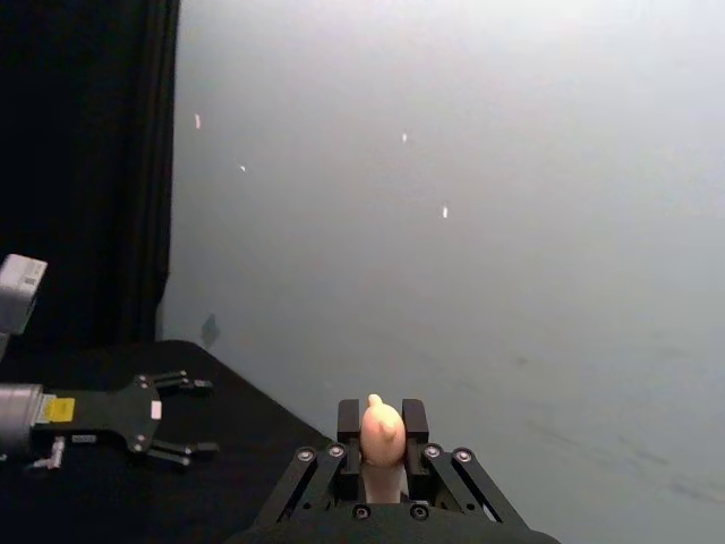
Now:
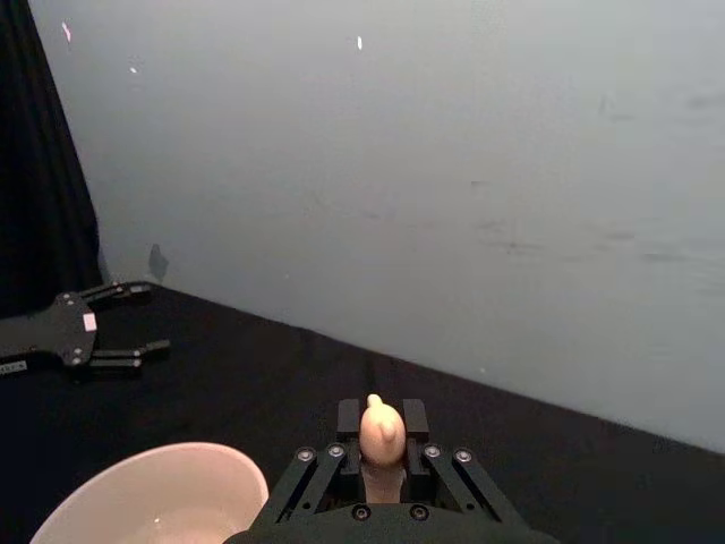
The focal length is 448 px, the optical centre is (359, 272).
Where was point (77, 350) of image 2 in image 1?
[140, 437]
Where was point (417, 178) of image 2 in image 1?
[470, 340]
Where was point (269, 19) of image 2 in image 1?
[371, 168]
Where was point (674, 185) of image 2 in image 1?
[713, 429]
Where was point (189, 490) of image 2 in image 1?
out of view
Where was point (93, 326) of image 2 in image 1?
[158, 415]
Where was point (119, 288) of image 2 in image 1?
[185, 379]
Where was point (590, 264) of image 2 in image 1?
[619, 474]
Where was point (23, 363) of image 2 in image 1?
[93, 437]
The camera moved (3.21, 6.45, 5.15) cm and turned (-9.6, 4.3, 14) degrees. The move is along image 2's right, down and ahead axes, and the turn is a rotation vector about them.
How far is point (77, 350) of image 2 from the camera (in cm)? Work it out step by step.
In image 1: (140, 437)
Lens distortion: small
With the camera's turn undone = (140, 437) rotated by (9.6, -4.3, -14) degrees = (148, 411)
Disparity in x = 148 - 77 = 71 px
Pixels from centre = 148 - 359 = -211 px
Depth = (focal length * move right - pixels from centre * move ahead) / disparity = (448 * 3.21 - (-211) * 5.15) / 71 = (1438.08 - (-1086.65)) / 71 = 2524.73 / 71 = 35.6 cm
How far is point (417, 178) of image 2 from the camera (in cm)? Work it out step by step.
In image 1: (470, 340)
Lens distortion: small
With the camera's turn undone = (470, 340) rotated by (9.6, -4.3, -14) degrees = (438, 241)
Disparity in y = 241 - 178 = 63 px
Pixels from centre = 241 - 272 = -31 px
Depth = (focal length * move down - pixels from centre * move ahead) / disparity = (448 * 6.45 - (-31) * 5.15) / 63 = (2889.6 - (-159.65)) / 63 = 3049.25 / 63 = 48.4 cm
